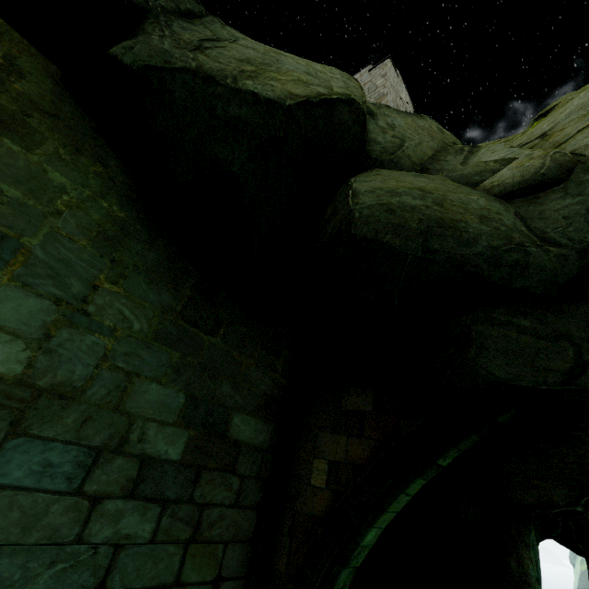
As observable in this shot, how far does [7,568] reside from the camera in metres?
2.67

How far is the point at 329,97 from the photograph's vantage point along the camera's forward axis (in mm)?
3873

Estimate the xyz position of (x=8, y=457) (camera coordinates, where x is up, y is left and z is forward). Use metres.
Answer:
(-1.56, 2.72, 2.80)

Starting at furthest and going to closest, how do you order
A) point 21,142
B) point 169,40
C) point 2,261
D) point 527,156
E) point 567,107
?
point 567,107 > point 527,156 > point 169,40 > point 21,142 > point 2,261

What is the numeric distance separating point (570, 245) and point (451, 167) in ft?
7.02

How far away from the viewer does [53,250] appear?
11.1 feet

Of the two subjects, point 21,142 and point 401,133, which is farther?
point 401,133

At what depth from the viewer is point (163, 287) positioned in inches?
170

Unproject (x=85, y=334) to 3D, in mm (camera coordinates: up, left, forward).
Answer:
(-471, 2463, 3465)

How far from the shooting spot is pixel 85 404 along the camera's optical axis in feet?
11.0

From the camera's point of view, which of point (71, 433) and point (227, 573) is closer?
point (71, 433)

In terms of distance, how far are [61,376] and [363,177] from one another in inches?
172

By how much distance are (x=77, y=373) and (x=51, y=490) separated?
1.16 m

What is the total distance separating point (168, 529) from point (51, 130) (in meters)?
5.20

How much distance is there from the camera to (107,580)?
126 inches

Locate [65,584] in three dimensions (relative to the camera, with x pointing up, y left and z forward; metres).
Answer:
(-2.90, 2.28, 2.94)

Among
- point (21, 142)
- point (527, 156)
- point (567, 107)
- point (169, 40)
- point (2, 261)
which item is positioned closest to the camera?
point (2, 261)

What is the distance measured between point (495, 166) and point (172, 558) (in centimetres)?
684

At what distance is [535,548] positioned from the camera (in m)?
3.79

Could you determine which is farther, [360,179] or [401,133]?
[401,133]

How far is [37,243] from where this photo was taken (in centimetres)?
329

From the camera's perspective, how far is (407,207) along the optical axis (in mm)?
3512

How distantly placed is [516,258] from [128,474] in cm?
530
